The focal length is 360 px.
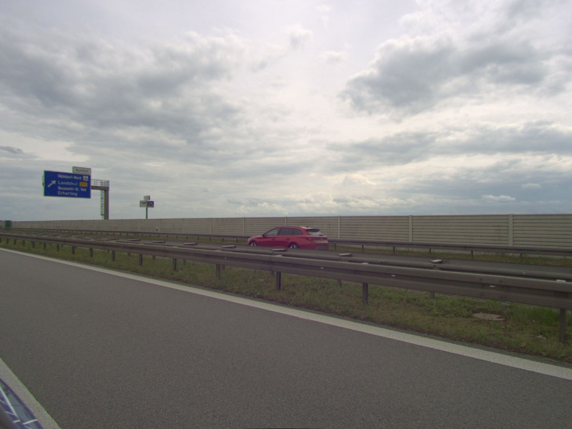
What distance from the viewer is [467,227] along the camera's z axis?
18649 millimetres

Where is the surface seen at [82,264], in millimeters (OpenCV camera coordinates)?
(-7005, 1666, 12235)

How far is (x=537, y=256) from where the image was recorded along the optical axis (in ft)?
54.4

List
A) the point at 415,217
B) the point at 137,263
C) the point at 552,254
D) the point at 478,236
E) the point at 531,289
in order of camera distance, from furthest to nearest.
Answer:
the point at 415,217
the point at 478,236
the point at 552,254
the point at 137,263
the point at 531,289

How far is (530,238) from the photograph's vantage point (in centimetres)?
1681

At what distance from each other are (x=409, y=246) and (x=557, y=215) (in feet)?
21.5

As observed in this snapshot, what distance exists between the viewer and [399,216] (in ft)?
69.6

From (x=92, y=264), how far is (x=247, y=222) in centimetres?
1874

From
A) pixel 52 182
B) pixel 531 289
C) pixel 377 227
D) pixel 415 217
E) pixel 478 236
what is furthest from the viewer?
pixel 52 182

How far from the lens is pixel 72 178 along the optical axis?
2031 inches

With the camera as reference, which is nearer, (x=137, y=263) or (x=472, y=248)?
(x=137, y=263)

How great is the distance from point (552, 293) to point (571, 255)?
1326 cm

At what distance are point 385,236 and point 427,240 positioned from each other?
2.43m

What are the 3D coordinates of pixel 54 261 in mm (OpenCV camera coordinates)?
(-8652, 1704, 13317)

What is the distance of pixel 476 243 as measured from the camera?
18359 mm

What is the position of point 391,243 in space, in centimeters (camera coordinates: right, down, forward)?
(577, 156, 1956)

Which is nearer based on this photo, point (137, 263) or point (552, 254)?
point (137, 263)

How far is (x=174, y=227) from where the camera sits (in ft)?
128

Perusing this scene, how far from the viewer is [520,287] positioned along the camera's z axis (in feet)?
14.2

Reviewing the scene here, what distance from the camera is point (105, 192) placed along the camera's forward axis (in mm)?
55135

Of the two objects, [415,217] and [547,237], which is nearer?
[547,237]

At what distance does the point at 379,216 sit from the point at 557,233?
8.80 metres

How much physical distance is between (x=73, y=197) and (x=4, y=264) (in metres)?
44.3
